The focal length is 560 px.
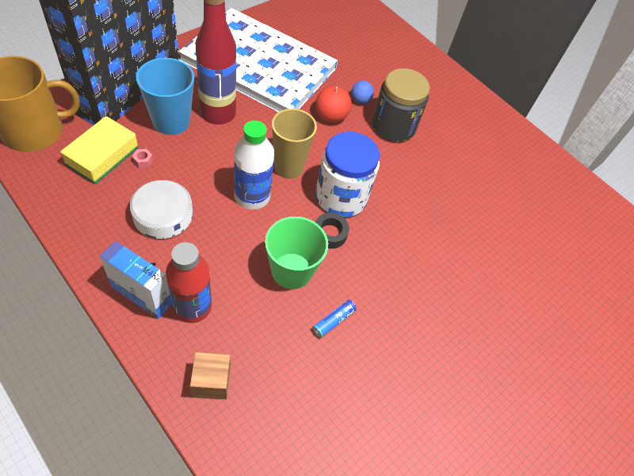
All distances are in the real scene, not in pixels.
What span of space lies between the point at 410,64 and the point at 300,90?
243mm

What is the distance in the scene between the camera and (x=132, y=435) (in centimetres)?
141.6

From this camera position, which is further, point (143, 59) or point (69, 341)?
point (69, 341)

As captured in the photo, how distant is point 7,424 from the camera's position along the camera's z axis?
1394 millimetres

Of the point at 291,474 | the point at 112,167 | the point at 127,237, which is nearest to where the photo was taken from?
the point at 291,474

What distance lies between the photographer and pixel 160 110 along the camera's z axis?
850 mm

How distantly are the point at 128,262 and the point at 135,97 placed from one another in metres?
0.362

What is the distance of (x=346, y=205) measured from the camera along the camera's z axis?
2.713ft

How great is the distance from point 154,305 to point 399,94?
488mm

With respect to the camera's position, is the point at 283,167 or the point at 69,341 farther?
the point at 69,341

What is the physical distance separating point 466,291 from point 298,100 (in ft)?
1.390

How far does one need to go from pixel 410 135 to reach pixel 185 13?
5.655 ft

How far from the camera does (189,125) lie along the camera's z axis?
921mm

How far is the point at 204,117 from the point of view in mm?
929

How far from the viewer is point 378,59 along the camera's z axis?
107.1 centimetres

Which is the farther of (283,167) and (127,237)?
(283,167)

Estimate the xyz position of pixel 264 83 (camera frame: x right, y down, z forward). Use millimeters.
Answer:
(-91, -266, 968)

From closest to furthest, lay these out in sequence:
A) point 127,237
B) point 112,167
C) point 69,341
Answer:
point 127,237
point 112,167
point 69,341

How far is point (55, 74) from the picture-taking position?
2052 millimetres

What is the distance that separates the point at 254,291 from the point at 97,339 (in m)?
0.944

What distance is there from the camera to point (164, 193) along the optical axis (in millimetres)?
800

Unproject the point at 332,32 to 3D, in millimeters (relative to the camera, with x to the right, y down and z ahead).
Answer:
(30, -403, 1098)

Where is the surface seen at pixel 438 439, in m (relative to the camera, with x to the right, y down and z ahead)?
(0.151, 0.250, 0.694)
